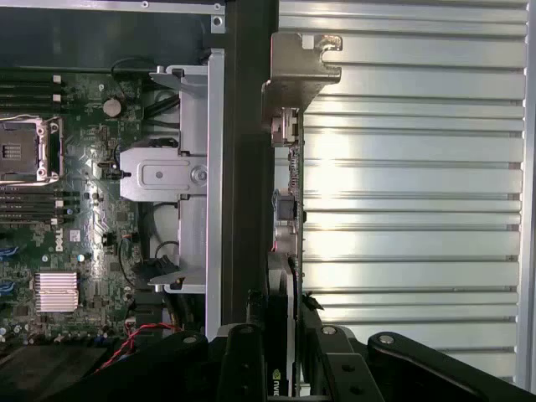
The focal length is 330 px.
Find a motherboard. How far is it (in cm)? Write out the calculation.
Pixel: (69, 247)
Edges: (72, 73), (72, 339)
Size in the image = 339 - 73 = 266 px
True size ≈ 31.5 cm
Distance from the camera = focal length × true size / size in the image = 330 × 31.5 / 266 = 39.1 cm
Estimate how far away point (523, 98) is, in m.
0.385
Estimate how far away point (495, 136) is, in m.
0.388
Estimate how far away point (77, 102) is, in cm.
38.0
